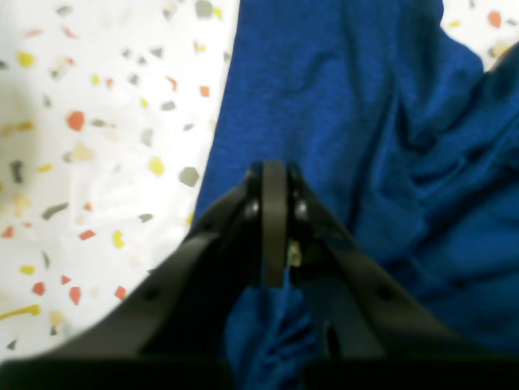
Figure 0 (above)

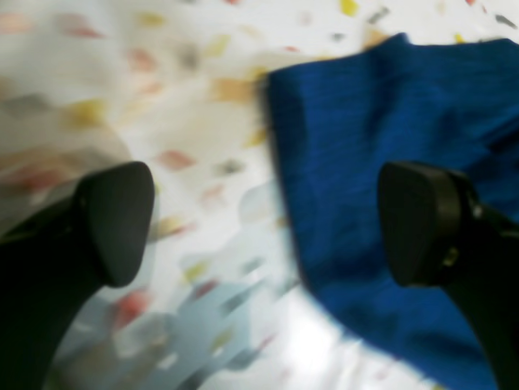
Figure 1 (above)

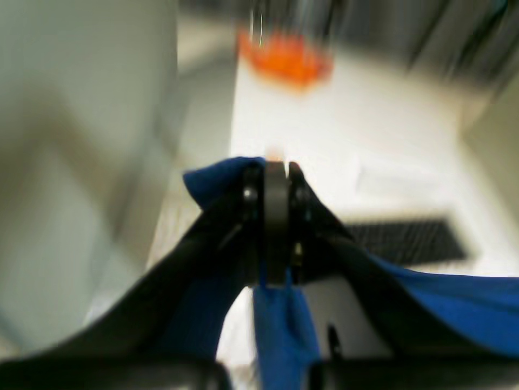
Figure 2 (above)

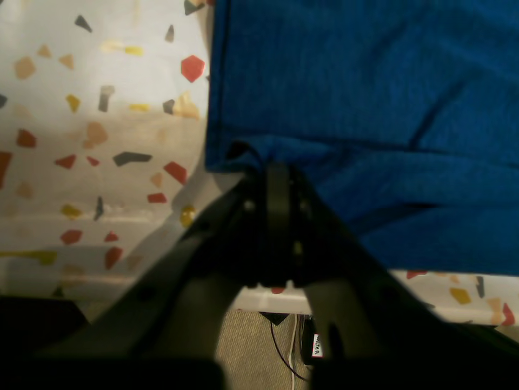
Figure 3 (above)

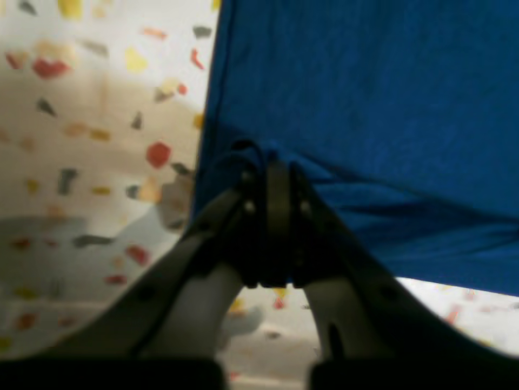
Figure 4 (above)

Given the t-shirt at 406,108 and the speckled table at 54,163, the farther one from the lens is the t-shirt.
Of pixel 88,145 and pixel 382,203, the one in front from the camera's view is pixel 88,145.
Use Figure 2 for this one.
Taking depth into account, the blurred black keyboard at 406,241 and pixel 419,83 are 74 cm apart.
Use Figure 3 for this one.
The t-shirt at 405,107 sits 18 cm from the camera.
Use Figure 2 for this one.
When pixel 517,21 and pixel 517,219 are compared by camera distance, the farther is pixel 517,21.
